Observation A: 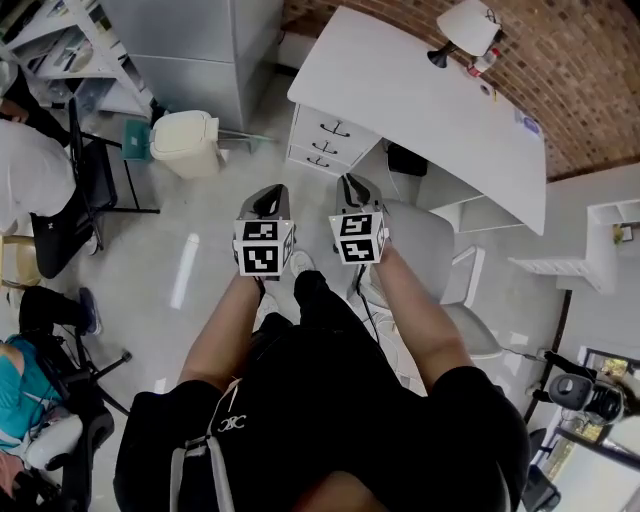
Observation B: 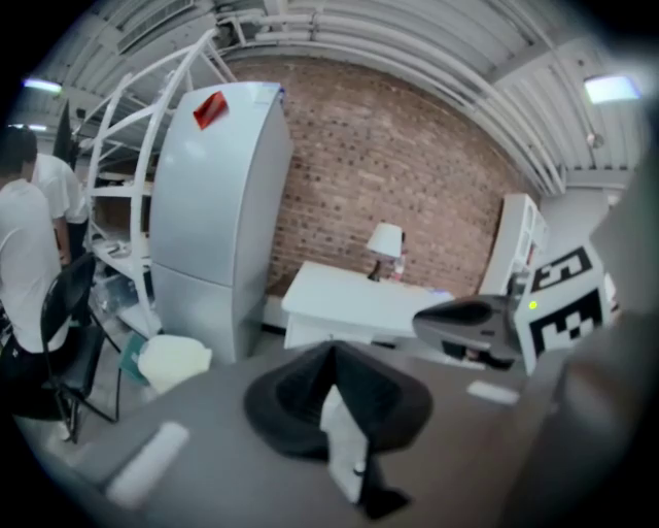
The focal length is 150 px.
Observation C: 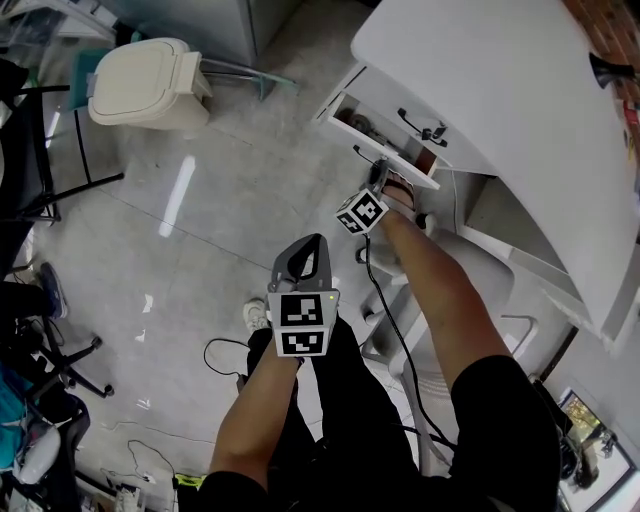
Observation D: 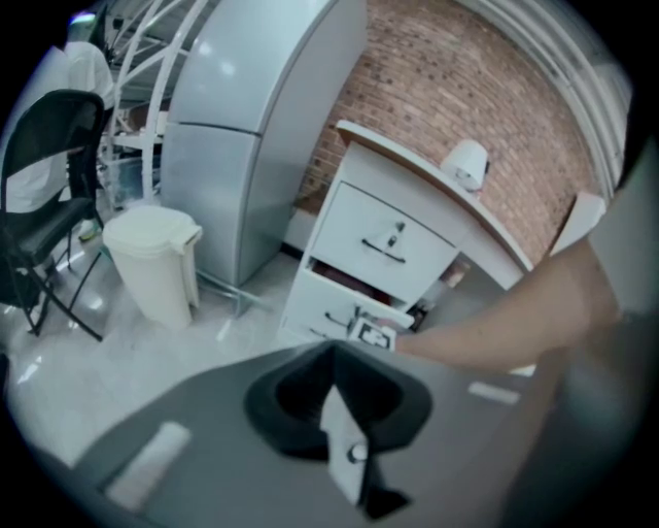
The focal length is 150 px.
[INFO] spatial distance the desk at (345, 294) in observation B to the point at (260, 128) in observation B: 72 cm.
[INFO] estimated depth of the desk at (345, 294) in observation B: 65 cm.
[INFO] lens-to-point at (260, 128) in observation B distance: 41 cm.
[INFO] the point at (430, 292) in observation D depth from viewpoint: 80 cm.
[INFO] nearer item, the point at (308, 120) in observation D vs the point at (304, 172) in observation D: The point at (308, 120) in observation D.
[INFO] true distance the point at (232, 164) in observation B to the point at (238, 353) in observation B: 90 cm.
